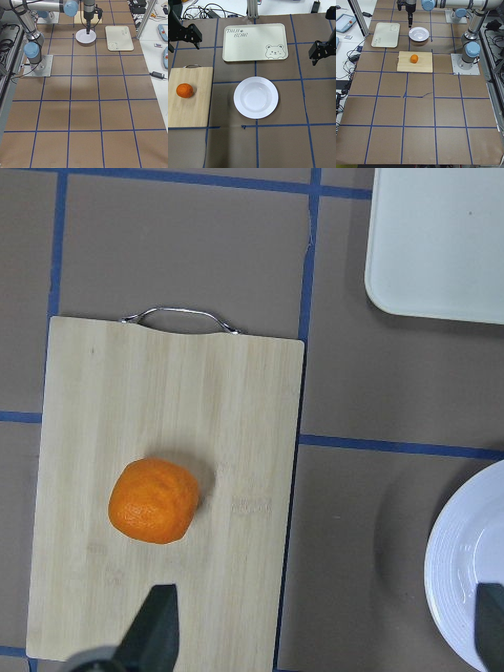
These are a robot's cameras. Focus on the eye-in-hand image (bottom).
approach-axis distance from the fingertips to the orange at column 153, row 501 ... 24.2 cm
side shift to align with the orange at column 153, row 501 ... 12.3 cm left
